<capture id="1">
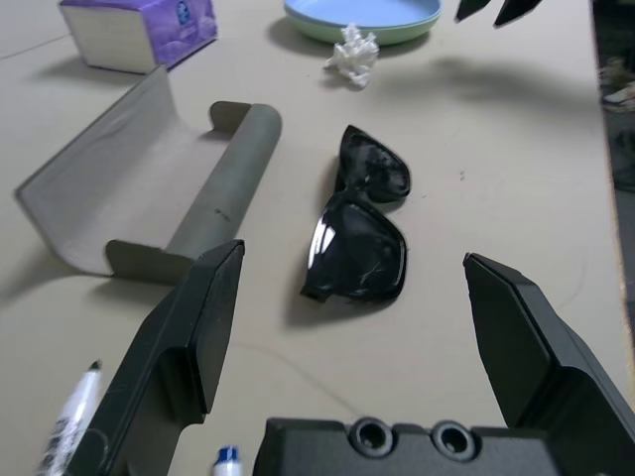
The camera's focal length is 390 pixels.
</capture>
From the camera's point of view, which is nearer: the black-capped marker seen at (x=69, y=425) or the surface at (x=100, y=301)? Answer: The black-capped marker seen at (x=69, y=425) is the nearer one.
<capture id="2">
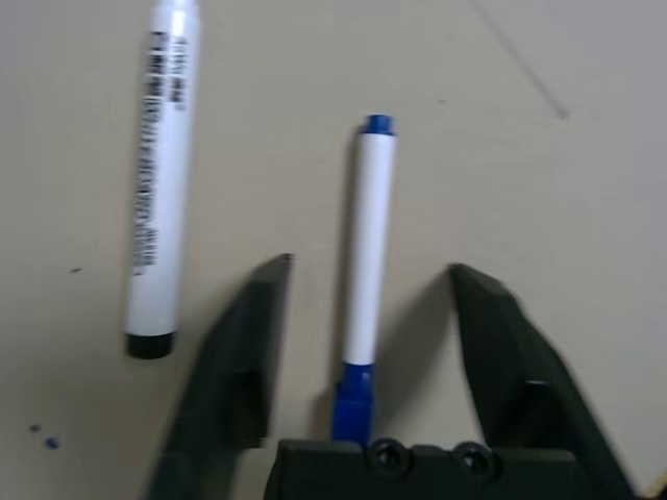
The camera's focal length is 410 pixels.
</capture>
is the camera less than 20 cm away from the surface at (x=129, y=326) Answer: Yep
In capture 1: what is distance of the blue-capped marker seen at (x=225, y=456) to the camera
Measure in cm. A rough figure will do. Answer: About 14 cm from the camera.
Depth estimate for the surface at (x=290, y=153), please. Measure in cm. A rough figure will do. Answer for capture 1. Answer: Depth: 30 cm.
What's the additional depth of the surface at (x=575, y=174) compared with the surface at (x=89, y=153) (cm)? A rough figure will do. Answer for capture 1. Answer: The surface at (x=575, y=174) sits 6 cm further back.
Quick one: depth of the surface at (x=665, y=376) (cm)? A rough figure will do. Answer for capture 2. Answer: Close to 12 cm.
